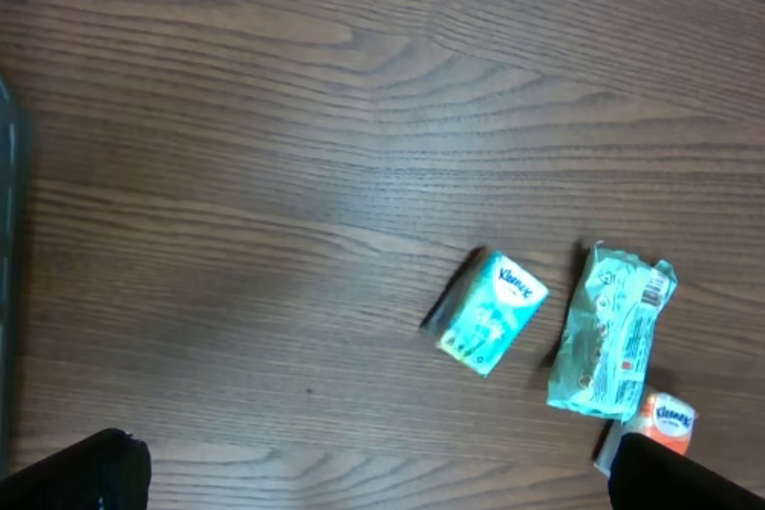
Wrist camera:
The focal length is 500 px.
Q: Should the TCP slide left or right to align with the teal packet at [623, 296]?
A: right
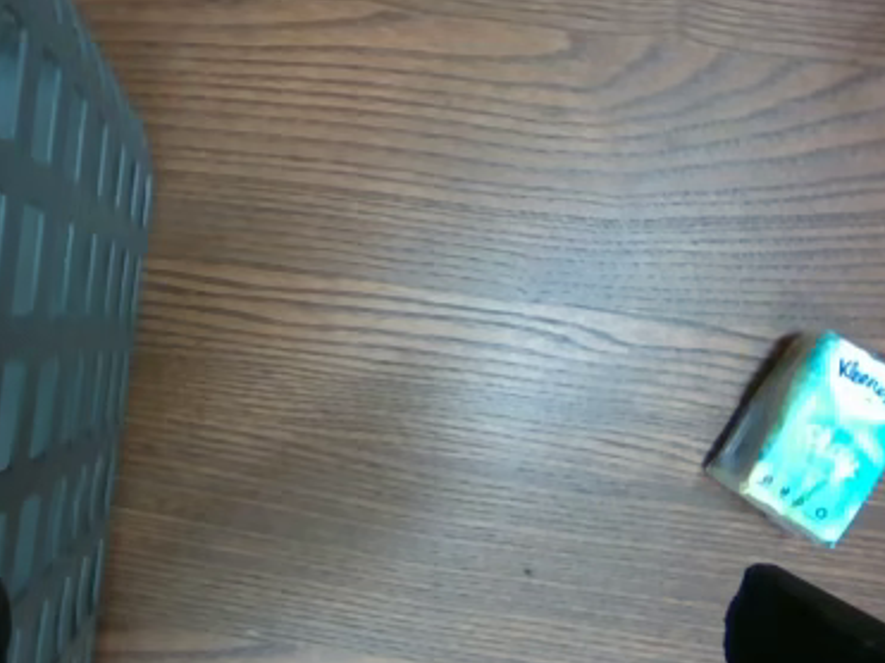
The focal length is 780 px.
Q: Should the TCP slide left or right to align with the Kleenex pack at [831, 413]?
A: right
